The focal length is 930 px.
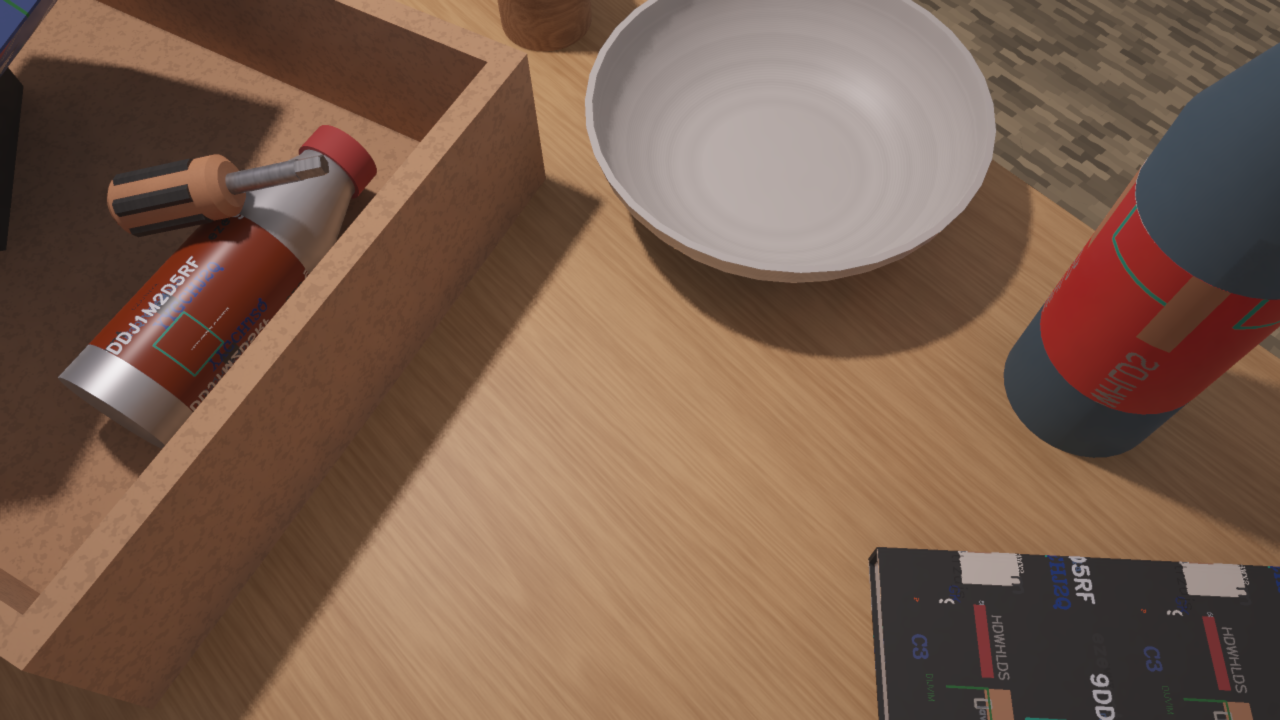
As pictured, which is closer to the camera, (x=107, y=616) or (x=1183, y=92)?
(x=107, y=616)

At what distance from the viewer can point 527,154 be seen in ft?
1.297

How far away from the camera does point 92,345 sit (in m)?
0.332

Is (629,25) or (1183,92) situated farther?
(1183,92)

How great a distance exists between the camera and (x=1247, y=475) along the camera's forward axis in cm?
35.3

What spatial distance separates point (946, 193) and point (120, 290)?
351 millimetres

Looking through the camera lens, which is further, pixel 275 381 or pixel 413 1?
pixel 413 1

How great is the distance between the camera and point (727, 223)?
405 millimetres

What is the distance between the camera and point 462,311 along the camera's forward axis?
15.37 inches

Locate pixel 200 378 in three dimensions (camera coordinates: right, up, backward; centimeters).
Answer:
(-16.2, -0.7, -34.1)

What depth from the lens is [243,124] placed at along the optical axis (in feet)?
1.432

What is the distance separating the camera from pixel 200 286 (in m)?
0.341

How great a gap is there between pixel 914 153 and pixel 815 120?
0.049m

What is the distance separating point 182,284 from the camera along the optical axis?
0.340 m

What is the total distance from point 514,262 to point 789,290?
0.119 m

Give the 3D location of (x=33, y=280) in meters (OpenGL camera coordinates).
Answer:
(-0.259, 0.034, -0.396)

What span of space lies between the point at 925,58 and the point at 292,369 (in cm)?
30.0

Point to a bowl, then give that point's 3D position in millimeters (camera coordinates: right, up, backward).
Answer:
(790,131), at (70, 106, -430)
